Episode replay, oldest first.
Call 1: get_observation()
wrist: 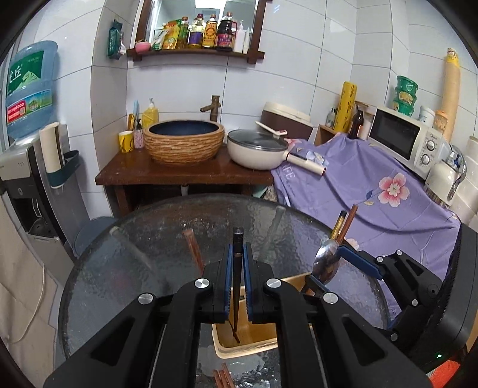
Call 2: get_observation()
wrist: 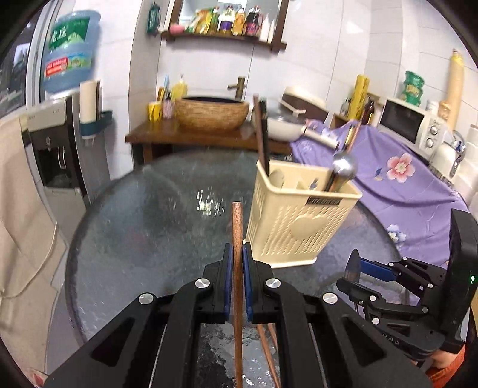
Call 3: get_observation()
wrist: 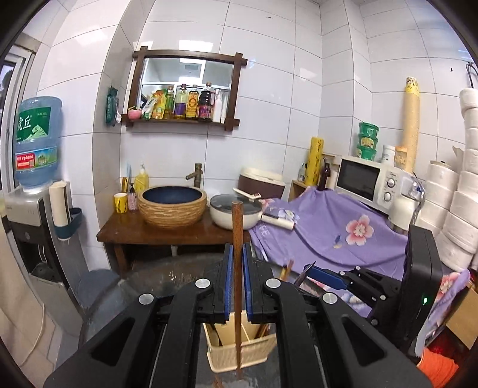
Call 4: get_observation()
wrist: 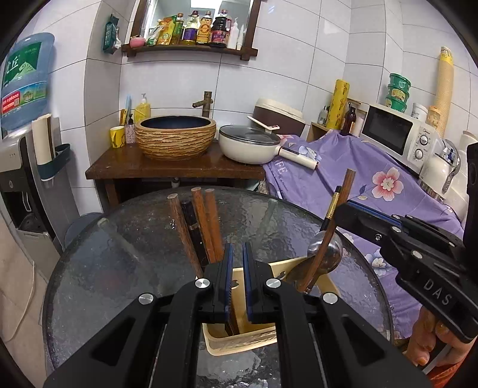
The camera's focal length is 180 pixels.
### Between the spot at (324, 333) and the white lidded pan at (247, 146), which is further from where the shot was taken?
the white lidded pan at (247, 146)

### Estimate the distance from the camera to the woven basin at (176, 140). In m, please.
0.644 m

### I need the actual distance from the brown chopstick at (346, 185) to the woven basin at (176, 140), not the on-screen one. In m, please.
0.652 m

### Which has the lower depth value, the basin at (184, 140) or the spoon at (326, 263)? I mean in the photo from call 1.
the spoon

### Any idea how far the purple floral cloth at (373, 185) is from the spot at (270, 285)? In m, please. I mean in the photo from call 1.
0.888 m

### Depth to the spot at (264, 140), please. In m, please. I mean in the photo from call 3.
1.264 m

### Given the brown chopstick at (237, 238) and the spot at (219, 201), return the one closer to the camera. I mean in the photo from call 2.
the brown chopstick at (237, 238)

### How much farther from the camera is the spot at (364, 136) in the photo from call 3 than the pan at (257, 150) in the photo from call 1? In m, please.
0.170 m

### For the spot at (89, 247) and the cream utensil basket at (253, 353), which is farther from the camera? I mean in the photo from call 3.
the spot at (89, 247)

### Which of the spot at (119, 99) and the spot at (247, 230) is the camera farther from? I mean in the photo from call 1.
the spot at (119, 99)

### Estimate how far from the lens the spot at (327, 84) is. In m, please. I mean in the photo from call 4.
1.008 m

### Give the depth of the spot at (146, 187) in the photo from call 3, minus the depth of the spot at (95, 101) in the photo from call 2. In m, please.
0.613 m

